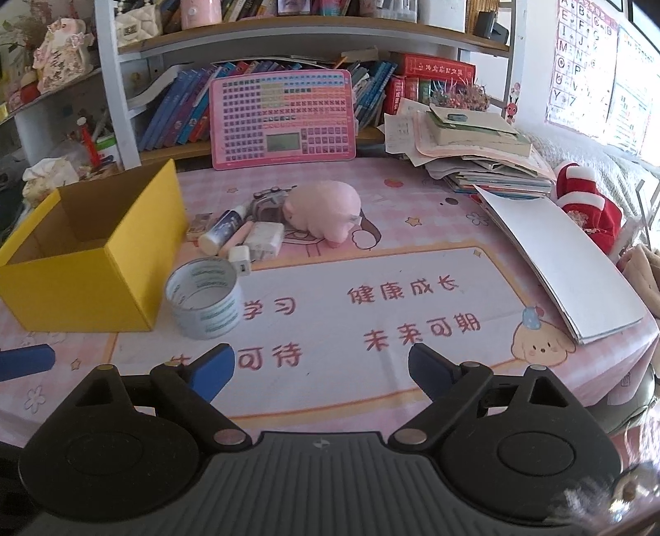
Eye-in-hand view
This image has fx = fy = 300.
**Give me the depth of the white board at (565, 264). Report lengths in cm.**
I'd say 35.1 cm.

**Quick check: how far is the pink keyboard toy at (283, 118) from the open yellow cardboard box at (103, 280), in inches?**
That's roughly 19.9 in.

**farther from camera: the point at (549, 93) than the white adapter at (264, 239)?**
Yep.

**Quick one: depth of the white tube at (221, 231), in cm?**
The white tube at (221, 231) sits about 39.1 cm away.

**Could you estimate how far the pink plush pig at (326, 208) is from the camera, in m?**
Its depth is about 0.384 m.

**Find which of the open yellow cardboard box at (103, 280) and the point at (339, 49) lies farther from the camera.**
The point at (339, 49) is deeper.

